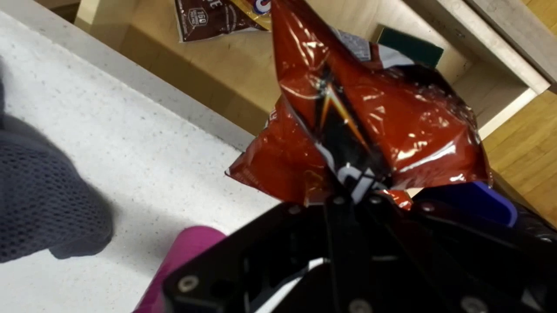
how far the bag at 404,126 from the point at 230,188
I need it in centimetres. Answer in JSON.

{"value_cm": 17.9}

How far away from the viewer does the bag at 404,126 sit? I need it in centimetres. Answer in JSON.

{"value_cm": 12.7}

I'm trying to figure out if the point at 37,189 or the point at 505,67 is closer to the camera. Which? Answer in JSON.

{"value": "point at 37,189"}

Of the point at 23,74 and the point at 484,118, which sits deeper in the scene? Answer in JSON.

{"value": "point at 484,118"}

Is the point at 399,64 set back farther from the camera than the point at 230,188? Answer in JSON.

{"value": false}

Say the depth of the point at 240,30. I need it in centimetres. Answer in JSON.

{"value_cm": 33.2}

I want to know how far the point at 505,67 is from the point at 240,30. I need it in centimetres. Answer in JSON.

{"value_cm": 25.2}

